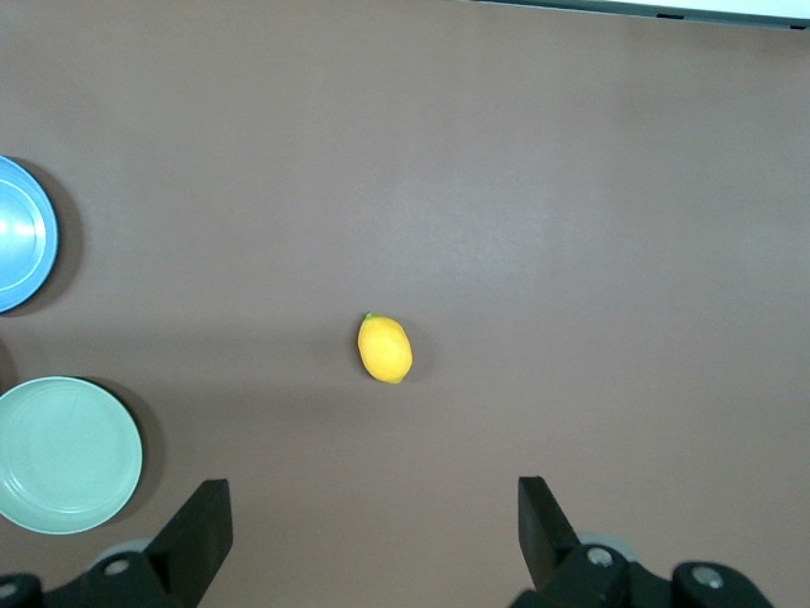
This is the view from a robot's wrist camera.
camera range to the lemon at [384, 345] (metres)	0.58
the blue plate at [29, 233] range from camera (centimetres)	59
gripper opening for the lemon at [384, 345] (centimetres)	6
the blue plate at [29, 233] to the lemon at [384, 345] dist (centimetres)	45
